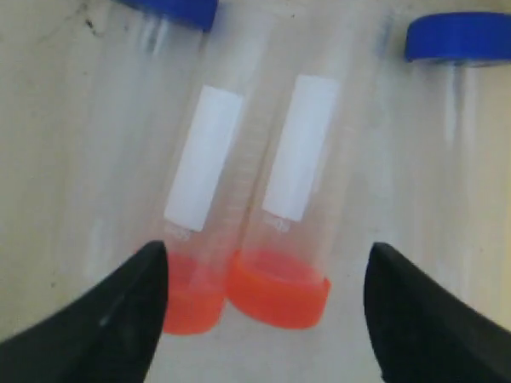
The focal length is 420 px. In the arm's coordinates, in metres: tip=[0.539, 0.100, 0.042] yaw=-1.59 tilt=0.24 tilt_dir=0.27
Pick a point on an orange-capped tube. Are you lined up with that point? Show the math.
Orange-capped tube: at (278, 284)
Going straight down, the gripper lands at: (274, 237)
Error right in the picture ≈ 0.002 m
Error up in the picture ≈ -0.009 m
Picture right, in the arm's axes = (cos(yaw), sin(yaw)) = (cos(-1.59), sin(-1.59)) = (-0.019, -1.000)
Picture up, in the arm's axes = (-sin(yaw), cos(yaw)) = (1.000, -0.019)
Move = error right × picture right + error up × picture up = 0.002 × (-0.019, -1.000) + (-0.009) × (1.000, -0.019) = (-0.009, -0.002) m
New position = tip + move = (0.539, 0.100) + (-0.009, -0.002) = (0.530, 0.098) m
Length of the move = √((-0.009)² + (-0.002)²) = 0.009 m
Lined up (within 0.02 m)? 0.009 < 0.02, so yes
